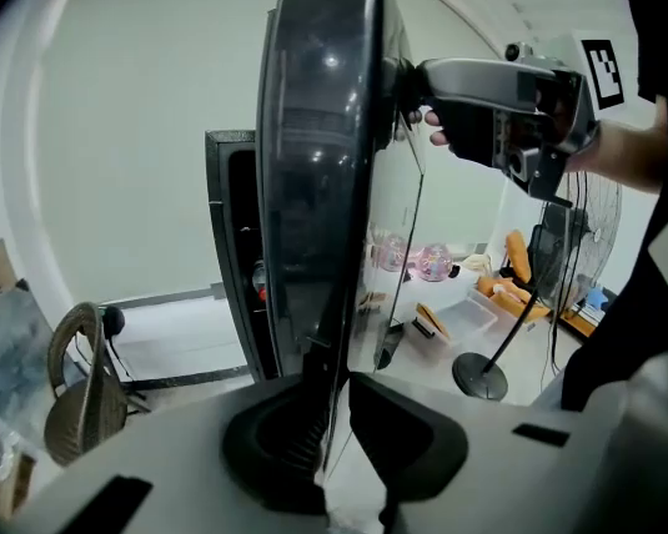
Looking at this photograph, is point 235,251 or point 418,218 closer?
point 235,251

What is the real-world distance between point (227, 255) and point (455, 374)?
50.13 inches

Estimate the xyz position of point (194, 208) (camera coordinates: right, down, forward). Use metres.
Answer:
(-0.581, -0.252, 0.677)

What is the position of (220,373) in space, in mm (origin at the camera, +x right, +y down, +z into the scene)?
(-589, 537, 793)

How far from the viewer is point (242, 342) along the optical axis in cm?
37.6

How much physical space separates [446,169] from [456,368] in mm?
1297

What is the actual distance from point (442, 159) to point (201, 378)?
1912 millimetres

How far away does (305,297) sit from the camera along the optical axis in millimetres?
95

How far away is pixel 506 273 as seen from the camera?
1.422 meters

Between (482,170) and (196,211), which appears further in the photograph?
(482,170)

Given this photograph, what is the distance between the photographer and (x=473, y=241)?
1.573m

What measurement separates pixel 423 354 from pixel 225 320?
44.90 inches

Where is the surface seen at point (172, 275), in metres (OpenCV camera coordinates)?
(-0.767, 0.024, 0.743)

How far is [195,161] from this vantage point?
0.602 meters

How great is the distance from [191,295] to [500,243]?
268.0 cm

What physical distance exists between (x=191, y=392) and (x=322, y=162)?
117.2cm

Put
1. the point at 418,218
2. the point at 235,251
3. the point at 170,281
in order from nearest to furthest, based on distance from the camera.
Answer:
the point at 235,251 < the point at 170,281 < the point at 418,218

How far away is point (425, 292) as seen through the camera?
44.87 inches

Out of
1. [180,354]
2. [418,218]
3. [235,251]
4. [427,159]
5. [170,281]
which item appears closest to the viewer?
[235,251]

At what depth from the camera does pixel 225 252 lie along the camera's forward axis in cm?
29.3

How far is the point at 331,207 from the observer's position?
82 millimetres

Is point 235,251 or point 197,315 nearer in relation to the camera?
point 235,251

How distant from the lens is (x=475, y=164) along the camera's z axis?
1.181 m
